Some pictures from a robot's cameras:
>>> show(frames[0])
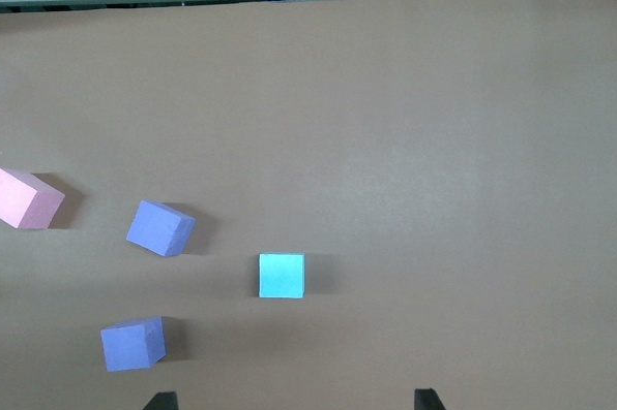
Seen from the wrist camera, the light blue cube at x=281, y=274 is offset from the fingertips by 4.4 cm left.
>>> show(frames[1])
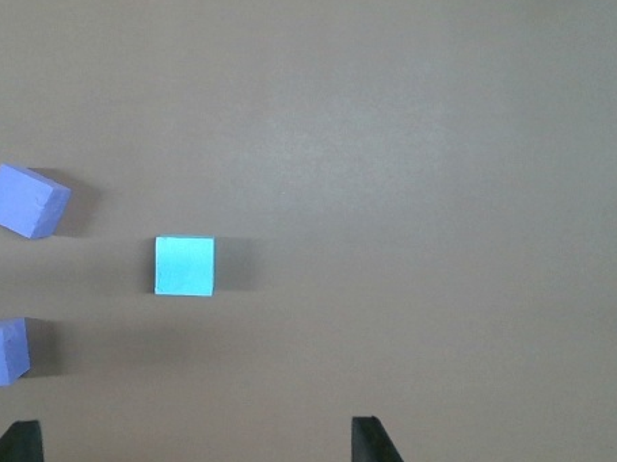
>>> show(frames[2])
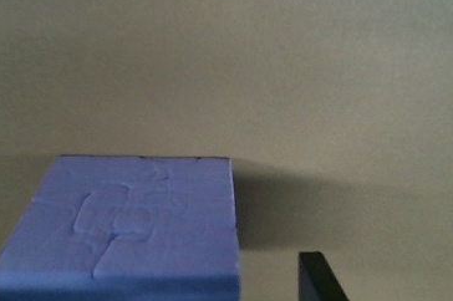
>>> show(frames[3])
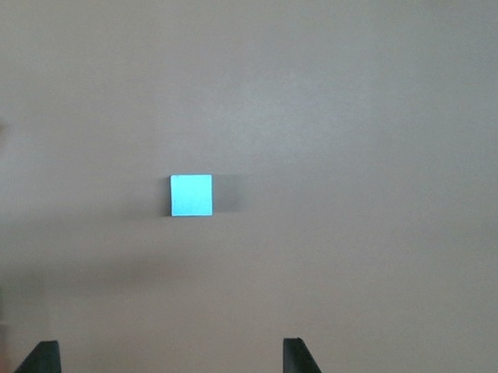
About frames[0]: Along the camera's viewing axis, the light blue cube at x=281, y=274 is 53.8 cm out.
